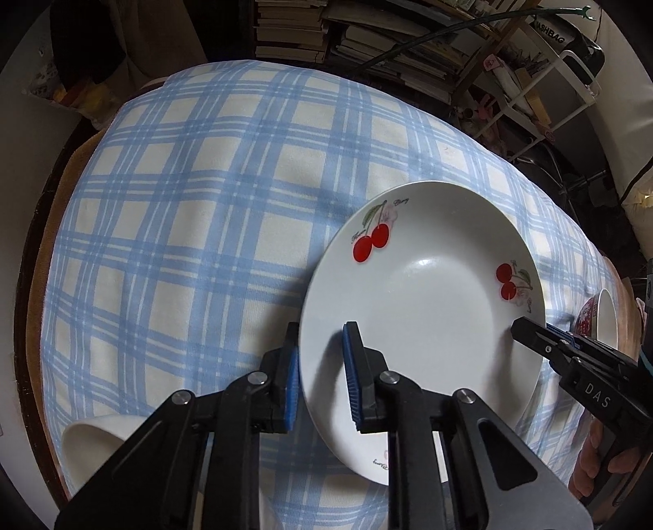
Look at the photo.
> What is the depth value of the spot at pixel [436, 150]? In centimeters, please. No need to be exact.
17
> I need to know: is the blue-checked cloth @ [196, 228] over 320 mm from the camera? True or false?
False.
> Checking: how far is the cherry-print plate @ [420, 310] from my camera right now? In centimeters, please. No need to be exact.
14
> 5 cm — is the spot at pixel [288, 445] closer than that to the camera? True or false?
False.
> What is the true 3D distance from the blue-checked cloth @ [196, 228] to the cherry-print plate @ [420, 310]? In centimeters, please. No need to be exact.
14
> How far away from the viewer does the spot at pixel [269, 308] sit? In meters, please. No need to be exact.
0.13
